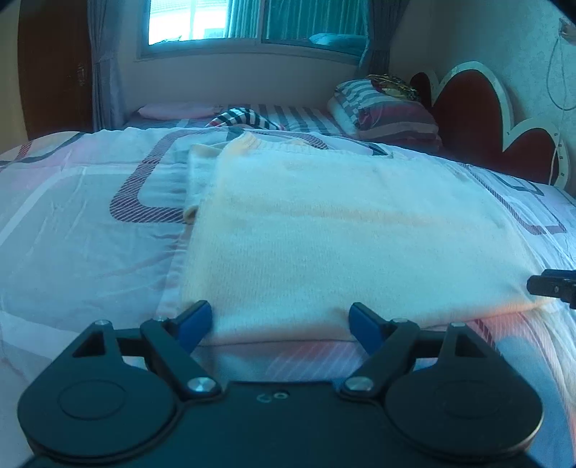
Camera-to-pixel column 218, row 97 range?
Maybe 1606 mm.
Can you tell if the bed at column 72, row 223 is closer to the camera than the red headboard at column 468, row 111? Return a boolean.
True
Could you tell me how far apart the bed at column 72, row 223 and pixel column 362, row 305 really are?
roughly 254 mm
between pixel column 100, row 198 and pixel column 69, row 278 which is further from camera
It would be pixel column 100, row 198.
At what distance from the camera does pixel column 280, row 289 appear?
Its depth is about 168 mm.
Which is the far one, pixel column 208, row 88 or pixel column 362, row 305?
Pixel column 208, row 88, it's more distant.
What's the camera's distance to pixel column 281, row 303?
The depth is 160 mm.
